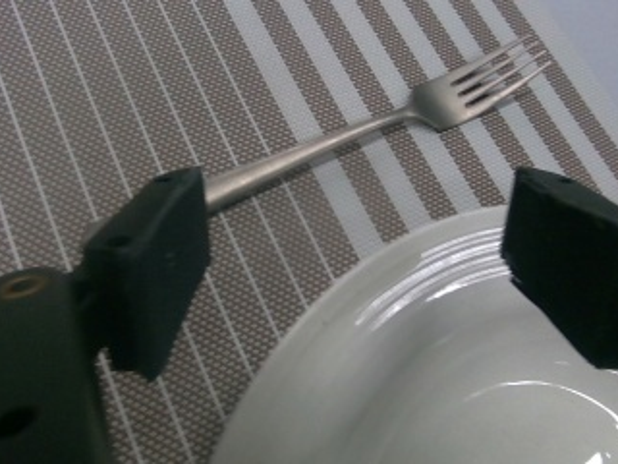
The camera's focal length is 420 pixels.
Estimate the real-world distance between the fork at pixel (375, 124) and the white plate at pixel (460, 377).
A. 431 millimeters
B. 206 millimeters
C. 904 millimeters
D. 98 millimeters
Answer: D
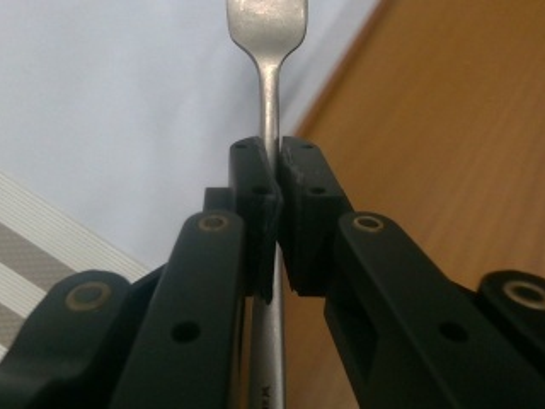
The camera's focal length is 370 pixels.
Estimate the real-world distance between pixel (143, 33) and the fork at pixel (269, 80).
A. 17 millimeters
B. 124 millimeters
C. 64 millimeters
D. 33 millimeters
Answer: C
